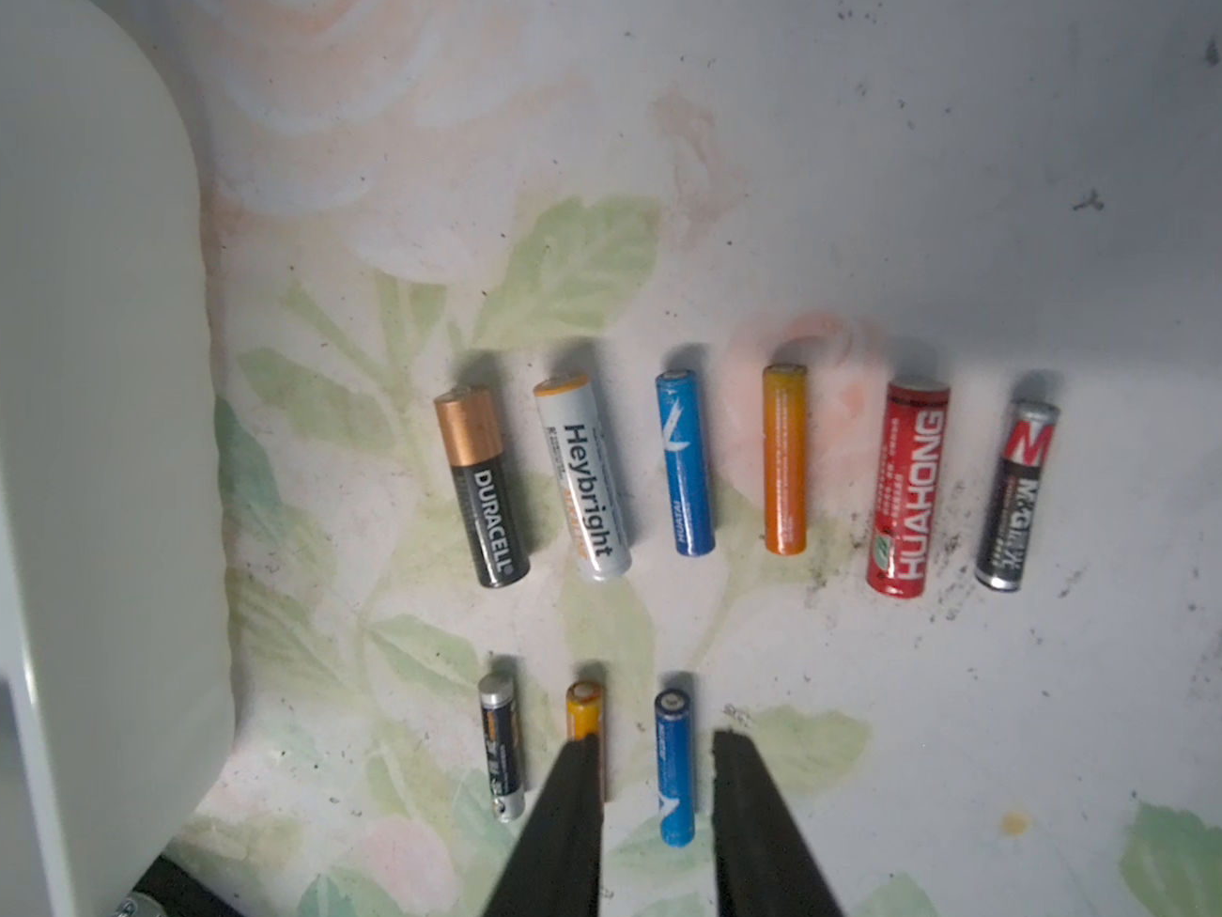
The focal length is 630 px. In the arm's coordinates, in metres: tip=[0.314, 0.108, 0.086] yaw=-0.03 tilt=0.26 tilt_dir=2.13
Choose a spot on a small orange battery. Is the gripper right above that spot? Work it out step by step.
Small orange battery: pixel (785, 379)
Where the gripper would land: (679, 544)
Gap right in the image ≈ 0.024 m
Gap up in the image ≈ 0.042 m
Image right, in the arm's axes = (cos(yaw), sin(yaw)) = (cos(-0.03), sin(-0.03)) = (1.000, -0.030)
Image up, in the arm's axes = (-sin(yaw), cos(yaw)) = (0.030, 1.000)
Move = gap right × image right + gap up × image up = 0.024 × (1.000, -0.030) + 0.042 × (0.030, 1.000) = (0.025, 0.041) m
Target = tip + move = (0.314, 0.108) + (0.025, 0.041) = (0.339, 0.149) m
Length of the move = √(0.025² + 0.041²) = 0.048 m
Lined up (within 0.02 m)? 0.048 ≥ 0.02, so no
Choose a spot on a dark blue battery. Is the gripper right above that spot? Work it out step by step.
Dark blue battery: pixel (678, 395)
Where the gripper would land: (679, 544)
Gap right in the image ≈ -0.001 m
Gap up in the image ≈ 0.037 m
Image right, in the arm's axes = (cos(yaw), sin(yaw)) = (cos(-0.03), sin(-0.03)) = (1.000, -0.030)
Image up, in the arm's axes = (-sin(yaw), cos(yaw)) = (0.030, 1.000)
Move = gap right × image right + gap up × image up = -0.001 × (1.000, -0.030) + 0.037 × (0.030, 1.000) = (0.000, 0.037) m
Target = tip + move = (0.314, 0.108) + (0.000, 0.037) = (0.314, 0.145) m
Length of the move = √(0.000² + 0.037²) = 0.037 m
Lined up (within 0.02 m)? 0.037 ≥ 0.02, so no
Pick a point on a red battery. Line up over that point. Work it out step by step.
Red battery: pixel (917, 407)
Where the gripper would land: (679, 544)
Gap right in the image ≈ 0.052 m
Gap up in the image ≈ 0.037 m
Image right, in the arm's axes = (cos(yaw), sin(yaw)) = (cos(-0.03), sin(-0.03)) = (1.000, -0.030)
Image up, in the arm's axes = (-sin(yaw), cos(yaw)) = (0.030, 1.000)
Move = gap right × image right + gap up × image up = 0.052 × (1.000, -0.030) + 0.037 × (0.030, 1.000) = (0.053, 0.035) m
Target = tip + move = (0.314, 0.108) + (0.053, 0.035) = (0.367, 0.143) m
Length of the move = √(0.053² + 0.035²) = 0.064 m
Lined up already (within 0.02 m)? 0.064 ≥ 0.02, so no
